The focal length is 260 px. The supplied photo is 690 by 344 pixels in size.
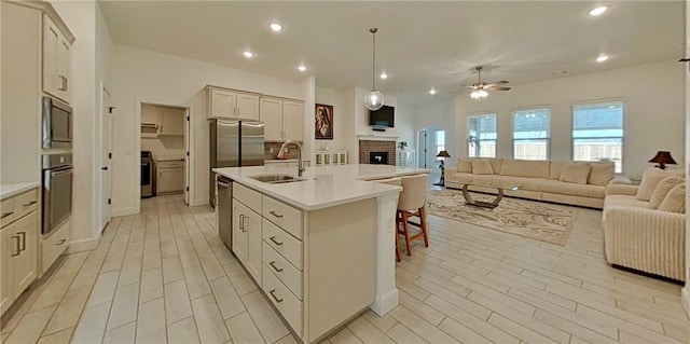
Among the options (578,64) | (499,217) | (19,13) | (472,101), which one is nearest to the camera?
(19,13)

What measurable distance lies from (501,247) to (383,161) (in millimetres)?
5413

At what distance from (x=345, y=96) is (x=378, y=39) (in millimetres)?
3430

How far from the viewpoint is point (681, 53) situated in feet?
14.9

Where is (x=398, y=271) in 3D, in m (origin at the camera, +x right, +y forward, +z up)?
(0.50, 2.45, -0.93)

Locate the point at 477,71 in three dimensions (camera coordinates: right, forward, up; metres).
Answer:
(2.87, 5.69, 2.18)

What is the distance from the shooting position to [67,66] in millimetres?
2680

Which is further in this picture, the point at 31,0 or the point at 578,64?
the point at 578,64

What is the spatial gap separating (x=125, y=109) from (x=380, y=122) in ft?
19.1

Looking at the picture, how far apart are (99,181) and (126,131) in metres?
1.72

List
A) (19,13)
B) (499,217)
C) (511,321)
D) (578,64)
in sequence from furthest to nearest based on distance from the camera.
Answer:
(578,64) → (499,217) → (19,13) → (511,321)

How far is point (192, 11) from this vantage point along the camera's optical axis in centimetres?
327

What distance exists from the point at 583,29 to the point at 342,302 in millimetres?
4884

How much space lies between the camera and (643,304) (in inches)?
75.2

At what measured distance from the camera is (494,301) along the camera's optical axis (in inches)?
77.2

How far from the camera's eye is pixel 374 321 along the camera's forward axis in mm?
1723

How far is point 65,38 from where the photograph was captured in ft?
8.55

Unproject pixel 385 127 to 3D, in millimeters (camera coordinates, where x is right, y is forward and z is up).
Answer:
(1250, 8086, 1366)

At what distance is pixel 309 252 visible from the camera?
1.43 metres

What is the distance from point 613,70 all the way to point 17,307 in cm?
929

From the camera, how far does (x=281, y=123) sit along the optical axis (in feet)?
19.6

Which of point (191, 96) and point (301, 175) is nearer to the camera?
point (301, 175)

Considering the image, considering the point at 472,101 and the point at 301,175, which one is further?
the point at 472,101
